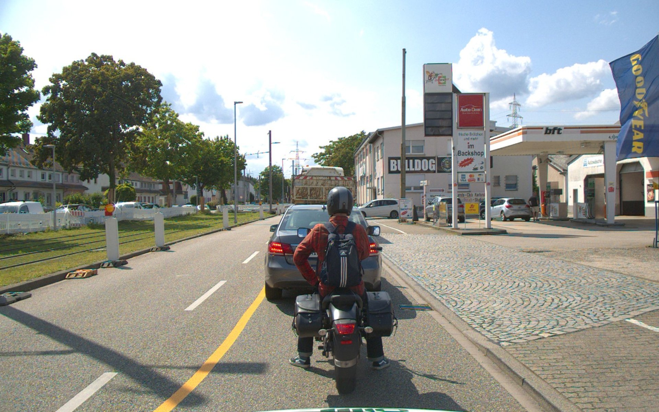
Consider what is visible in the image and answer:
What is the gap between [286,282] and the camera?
792cm

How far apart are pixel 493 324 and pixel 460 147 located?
19577 mm

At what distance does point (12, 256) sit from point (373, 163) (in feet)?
147

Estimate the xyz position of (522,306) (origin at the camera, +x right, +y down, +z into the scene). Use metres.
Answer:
(2.67, 1.41, 7.88)

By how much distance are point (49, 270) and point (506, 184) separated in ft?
177

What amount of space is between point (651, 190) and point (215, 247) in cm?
3189

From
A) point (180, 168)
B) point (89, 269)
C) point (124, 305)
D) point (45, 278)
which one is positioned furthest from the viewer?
point (180, 168)

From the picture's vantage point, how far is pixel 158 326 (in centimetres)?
686

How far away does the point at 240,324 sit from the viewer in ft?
23.1

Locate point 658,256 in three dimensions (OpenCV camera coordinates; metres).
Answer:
(8.00, 1.28, 13.70)

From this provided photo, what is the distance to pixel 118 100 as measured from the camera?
1562 inches

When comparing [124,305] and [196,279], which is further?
[196,279]

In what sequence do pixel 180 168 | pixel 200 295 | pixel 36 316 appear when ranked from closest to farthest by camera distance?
pixel 36 316, pixel 200 295, pixel 180 168

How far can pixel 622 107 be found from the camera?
1704cm

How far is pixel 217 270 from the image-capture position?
12466mm

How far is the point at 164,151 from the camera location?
2143 inches

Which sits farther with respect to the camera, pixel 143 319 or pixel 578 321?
pixel 143 319

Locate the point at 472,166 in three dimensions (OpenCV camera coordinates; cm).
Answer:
(640, -159, 2574)

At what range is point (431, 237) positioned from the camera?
22.0 m

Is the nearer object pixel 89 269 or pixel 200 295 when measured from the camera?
pixel 200 295

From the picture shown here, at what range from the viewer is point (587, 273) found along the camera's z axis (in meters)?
10.7

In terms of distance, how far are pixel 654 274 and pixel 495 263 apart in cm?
327

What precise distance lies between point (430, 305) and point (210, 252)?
32.8 feet
